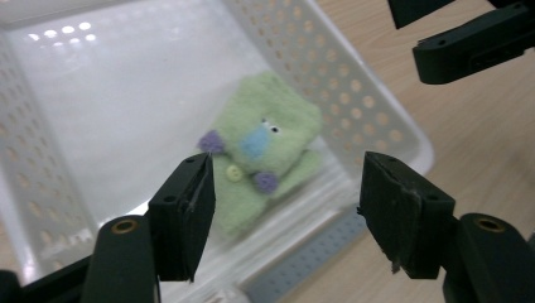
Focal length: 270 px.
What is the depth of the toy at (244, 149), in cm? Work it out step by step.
True span ≈ 7.0 cm
Endpoints: (213, 125), (293, 187)
Span in the image = sqrt((293 - 213)^2 + (187 - 125)^2) = 101 px
Distance = focal length * true span / span in the image = 270 * 7.0 / 101 = 18.7 cm
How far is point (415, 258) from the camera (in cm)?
7.1
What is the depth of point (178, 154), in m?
0.220
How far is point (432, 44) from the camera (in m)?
0.130
